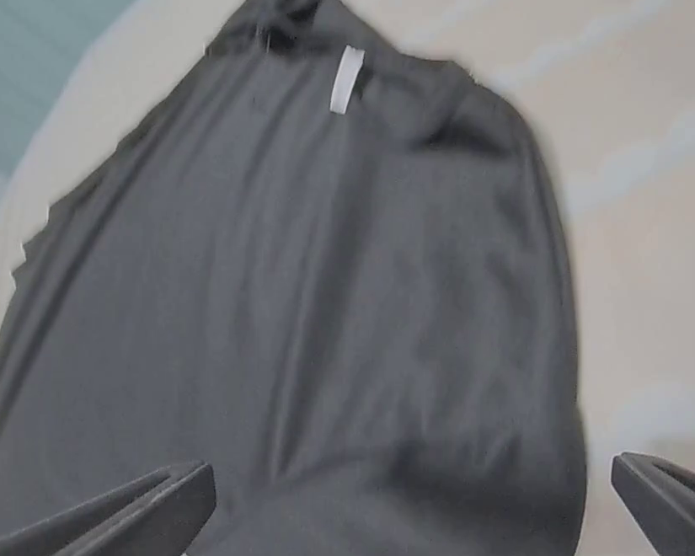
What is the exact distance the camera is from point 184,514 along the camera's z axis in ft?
0.277

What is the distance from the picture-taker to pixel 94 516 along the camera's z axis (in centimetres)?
6.6

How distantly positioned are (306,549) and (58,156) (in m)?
0.875

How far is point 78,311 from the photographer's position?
0.347 metres

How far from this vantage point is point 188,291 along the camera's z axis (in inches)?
10.09

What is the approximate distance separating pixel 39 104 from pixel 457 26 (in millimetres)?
2462

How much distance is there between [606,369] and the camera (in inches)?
4.61

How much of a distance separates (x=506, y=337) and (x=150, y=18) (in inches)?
41.36

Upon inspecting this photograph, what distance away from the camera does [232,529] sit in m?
0.173

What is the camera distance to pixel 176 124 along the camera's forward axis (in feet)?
1.239

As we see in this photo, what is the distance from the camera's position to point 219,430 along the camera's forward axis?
0.198m

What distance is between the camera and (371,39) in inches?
9.75

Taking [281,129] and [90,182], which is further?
[90,182]

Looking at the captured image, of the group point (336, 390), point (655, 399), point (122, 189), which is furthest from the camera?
point (122, 189)

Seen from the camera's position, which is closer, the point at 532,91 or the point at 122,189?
the point at 532,91

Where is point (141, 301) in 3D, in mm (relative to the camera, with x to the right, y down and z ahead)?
(-141, 17, 287)

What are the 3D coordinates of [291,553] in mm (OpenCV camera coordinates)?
(-24, 106, 154)

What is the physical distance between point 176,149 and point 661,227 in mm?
353

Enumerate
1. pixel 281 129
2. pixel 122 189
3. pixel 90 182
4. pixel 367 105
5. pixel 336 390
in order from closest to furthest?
pixel 336 390, pixel 367 105, pixel 281 129, pixel 122 189, pixel 90 182

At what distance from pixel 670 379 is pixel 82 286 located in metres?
0.415

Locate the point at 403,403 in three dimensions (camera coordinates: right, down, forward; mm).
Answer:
(19, 44, 148)

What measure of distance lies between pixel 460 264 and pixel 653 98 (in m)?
0.101

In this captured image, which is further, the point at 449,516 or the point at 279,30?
the point at 279,30
